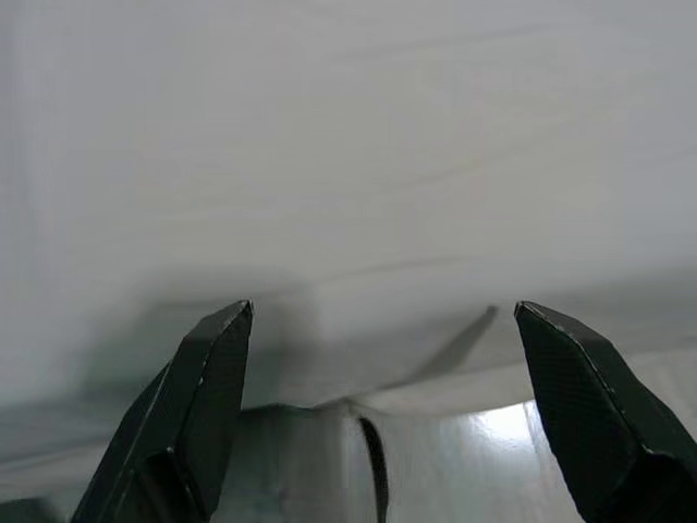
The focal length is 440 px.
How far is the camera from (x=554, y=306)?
0.385ft

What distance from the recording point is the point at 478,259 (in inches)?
4.44

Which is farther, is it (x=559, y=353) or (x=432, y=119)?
(x=432, y=119)

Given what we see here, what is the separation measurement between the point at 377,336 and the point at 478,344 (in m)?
0.033

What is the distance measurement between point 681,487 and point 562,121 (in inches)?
4.05

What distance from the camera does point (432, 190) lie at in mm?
127

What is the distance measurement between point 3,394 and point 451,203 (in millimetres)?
123

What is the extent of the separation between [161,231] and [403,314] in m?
0.066

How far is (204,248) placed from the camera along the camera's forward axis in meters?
0.110

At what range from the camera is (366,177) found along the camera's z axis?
126 millimetres

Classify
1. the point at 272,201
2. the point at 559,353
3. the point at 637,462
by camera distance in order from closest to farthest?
1. the point at 637,462
2. the point at 559,353
3. the point at 272,201

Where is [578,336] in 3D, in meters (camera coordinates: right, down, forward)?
(0.045, 0.015, 0.085)

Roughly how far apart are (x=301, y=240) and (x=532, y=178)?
2.78 inches

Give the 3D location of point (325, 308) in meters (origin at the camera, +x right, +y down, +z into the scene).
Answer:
(-0.006, 0.013, 0.114)

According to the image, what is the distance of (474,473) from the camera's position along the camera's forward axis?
556 mm

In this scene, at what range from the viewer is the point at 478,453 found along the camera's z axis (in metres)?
0.557

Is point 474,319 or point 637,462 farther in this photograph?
point 474,319

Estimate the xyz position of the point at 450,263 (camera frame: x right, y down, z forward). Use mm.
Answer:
(26, 2, 112)

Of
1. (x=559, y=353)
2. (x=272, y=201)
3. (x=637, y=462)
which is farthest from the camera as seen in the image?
(x=272, y=201)

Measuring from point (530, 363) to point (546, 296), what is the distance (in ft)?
0.070

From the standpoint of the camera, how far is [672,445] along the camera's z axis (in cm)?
6.4

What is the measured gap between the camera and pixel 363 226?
0.124 metres

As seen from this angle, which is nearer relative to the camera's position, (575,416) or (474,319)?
(575,416)
